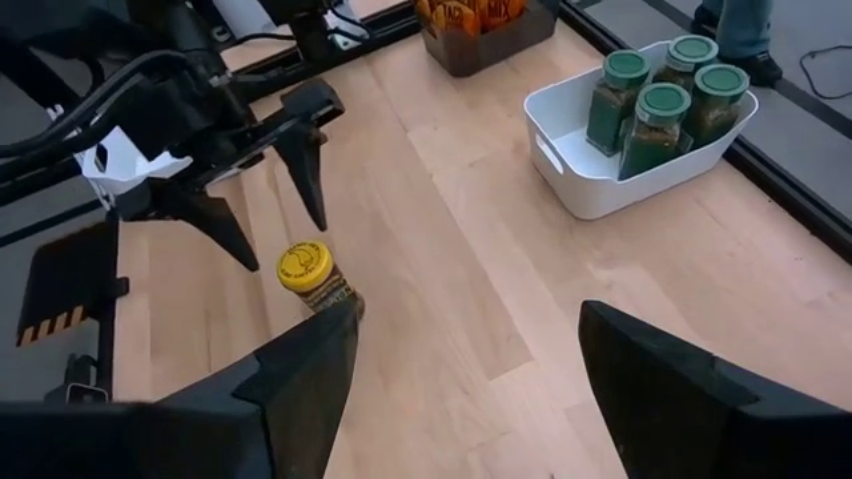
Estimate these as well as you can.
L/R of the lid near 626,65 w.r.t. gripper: right
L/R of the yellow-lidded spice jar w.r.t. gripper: left
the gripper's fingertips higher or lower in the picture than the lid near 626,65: lower
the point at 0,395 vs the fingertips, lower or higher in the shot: lower
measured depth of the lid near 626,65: 16.8in
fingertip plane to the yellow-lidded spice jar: 9.2in
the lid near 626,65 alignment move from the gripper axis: right by 7.4in, then up by 2.7in
